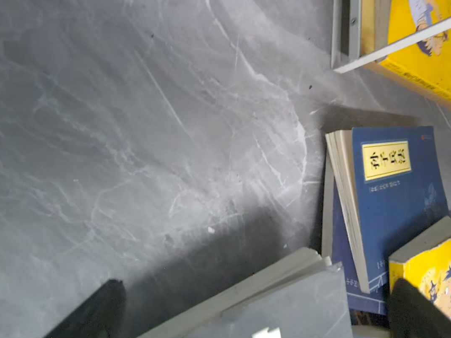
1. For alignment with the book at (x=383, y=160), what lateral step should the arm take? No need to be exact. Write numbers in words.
right five inches
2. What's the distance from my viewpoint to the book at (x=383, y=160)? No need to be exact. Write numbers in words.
eleven inches
